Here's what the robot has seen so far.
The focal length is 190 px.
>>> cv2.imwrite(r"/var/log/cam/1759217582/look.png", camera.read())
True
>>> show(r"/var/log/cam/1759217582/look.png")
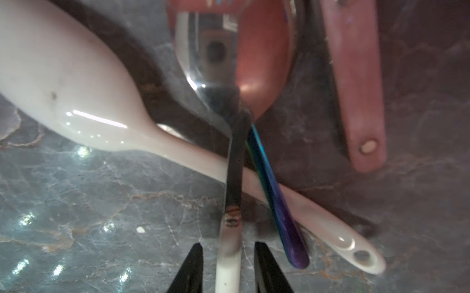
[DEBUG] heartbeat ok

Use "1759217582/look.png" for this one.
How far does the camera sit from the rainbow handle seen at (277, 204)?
Looks like 8.3 cm.

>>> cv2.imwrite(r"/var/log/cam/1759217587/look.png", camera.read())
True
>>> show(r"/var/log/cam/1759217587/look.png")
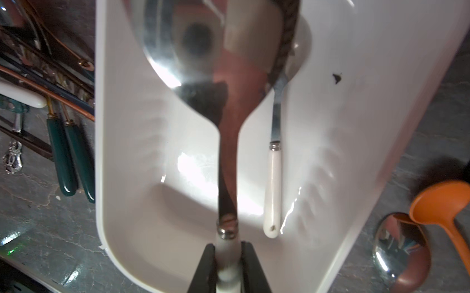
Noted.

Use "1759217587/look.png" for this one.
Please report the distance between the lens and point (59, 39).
Point (59, 39) sits about 16.0 cm away.

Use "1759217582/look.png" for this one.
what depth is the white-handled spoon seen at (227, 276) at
10.0 cm from the camera.

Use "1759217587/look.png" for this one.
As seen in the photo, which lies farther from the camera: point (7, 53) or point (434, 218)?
I think point (7, 53).

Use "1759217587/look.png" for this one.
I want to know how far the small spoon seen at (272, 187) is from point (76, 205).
Looks like 24.1 cm.

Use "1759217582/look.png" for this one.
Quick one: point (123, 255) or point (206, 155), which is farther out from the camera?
Point (123, 255) is more distant.

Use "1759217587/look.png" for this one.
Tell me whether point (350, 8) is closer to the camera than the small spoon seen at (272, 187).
yes

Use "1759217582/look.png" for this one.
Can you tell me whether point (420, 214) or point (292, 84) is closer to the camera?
That's point (292, 84).

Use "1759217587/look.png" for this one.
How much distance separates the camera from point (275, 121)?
Close to 15.7 cm.

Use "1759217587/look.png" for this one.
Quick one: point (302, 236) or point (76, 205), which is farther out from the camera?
Point (76, 205) is more distant.

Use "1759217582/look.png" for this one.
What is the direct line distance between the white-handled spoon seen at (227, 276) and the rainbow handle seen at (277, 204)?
About 5.0 cm apart.

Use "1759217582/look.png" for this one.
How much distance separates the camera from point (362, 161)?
About 7.2 cm.

